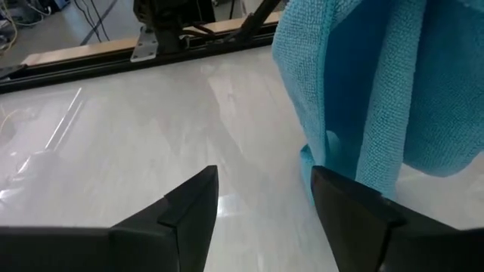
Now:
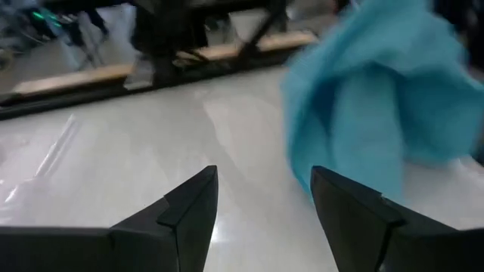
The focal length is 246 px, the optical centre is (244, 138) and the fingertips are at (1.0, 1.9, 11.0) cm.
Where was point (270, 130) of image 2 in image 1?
[274, 107]
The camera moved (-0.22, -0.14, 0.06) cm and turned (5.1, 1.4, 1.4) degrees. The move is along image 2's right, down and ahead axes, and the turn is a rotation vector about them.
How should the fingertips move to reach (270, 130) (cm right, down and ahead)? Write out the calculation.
In image 1: (274, 107)
Lens distortion: small
With the camera's turn undone = (274, 107) rotated by (-5.1, -1.4, -1.4) degrees = (267, 128)
Parallax in x = 267 − 270 = -3 px, too small to triangulate
Depth by eye ≈ 35.0 cm
Right of the camera = (x − centre x) × depth ÷ focal length = (270 − 244) × 35.0 ÷ 246 = 3.7 cm
Down from the camera = (y − centre y) × depth ÷ focal length = (130 − 138) × 35.0 ÷ 246 = -1.1 cm
Offset = (right, down, depth) − fingertips = (3.7, -1.1, 35.0) − (1.0, 1.9, 11.0) = (2.7, -3.0, 24.0) cm
Would closing now pinch that exact spot? no
